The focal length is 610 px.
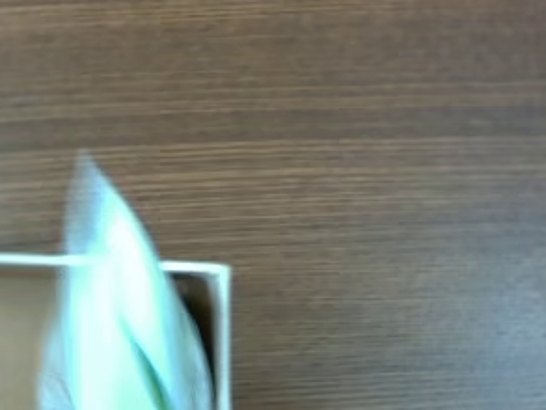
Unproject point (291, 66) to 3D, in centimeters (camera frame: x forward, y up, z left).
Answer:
(27.5, 6.1, -0.7)

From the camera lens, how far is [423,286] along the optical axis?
10.80 inches

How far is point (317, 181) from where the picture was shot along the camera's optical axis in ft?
0.89

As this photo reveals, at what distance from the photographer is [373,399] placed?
0.26 metres

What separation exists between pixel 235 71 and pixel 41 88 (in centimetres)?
8.5

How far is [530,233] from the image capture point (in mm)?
288

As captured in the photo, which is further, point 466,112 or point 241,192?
point 466,112

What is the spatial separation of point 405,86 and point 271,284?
0.11m

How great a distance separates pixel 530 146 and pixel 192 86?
0.498 ft

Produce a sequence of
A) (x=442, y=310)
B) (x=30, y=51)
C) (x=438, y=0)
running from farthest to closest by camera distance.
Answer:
1. (x=438, y=0)
2. (x=442, y=310)
3. (x=30, y=51)

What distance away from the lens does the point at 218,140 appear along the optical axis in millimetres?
263

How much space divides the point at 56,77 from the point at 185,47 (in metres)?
0.06

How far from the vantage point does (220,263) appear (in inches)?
10.06

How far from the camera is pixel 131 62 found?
26.0 cm

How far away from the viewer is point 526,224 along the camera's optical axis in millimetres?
289

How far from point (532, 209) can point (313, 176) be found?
97mm

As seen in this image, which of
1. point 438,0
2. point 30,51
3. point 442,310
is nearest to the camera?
point 30,51

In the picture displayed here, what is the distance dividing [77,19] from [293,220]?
0.423ft

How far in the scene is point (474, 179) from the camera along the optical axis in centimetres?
28.6

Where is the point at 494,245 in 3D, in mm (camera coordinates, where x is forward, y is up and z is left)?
(284, -18, -94)

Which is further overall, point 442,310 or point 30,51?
point 442,310

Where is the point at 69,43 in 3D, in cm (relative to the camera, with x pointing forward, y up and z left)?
(25.5, 7.1, 8.8)
